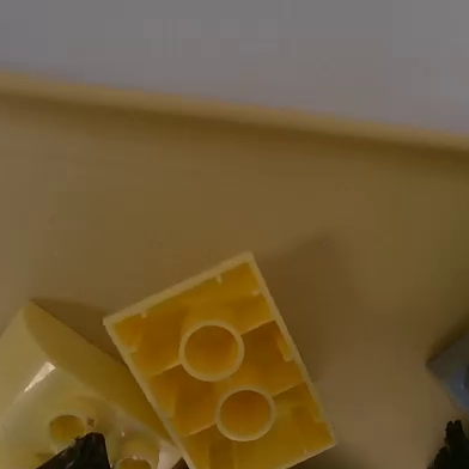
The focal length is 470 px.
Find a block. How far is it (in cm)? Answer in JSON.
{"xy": [206, 346], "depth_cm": 10.2}
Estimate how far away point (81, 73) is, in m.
0.102
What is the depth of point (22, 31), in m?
0.098
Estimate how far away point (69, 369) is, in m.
0.103
